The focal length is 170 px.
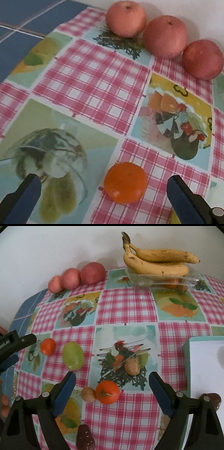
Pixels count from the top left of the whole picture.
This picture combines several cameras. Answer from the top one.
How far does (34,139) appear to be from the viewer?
0.16 metres

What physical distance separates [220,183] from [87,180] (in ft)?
0.58

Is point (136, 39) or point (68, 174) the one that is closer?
point (68, 174)

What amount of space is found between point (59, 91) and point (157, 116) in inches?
4.84

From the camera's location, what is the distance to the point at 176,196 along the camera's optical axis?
0.284ft

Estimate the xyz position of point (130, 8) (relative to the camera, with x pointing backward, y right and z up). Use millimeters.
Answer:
(-249, 32, 173)

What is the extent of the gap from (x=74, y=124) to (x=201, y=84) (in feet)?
0.77

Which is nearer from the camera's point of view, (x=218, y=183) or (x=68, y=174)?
(x=68, y=174)

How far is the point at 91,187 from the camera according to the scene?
0.15 m

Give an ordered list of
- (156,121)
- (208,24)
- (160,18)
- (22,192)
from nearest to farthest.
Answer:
(22,192) → (156,121) → (160,18) → (208,24)

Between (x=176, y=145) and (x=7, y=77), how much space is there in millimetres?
231

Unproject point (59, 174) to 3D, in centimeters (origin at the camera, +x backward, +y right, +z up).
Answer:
(-15.1, -5.0, -6.0)

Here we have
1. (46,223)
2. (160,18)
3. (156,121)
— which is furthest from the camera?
(160,18)

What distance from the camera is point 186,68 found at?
0.909 feet

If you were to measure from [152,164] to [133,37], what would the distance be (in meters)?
0.22

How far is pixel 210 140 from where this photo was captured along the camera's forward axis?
211mm

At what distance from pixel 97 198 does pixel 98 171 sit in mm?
27

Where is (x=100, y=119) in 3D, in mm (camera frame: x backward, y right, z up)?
(-190, -12, -8)

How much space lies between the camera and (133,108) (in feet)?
0.67

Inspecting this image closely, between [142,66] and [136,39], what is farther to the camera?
[136,39]

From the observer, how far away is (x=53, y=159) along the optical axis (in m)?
0.16

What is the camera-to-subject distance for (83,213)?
13.7 centimetres

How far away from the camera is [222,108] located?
25.9 cm
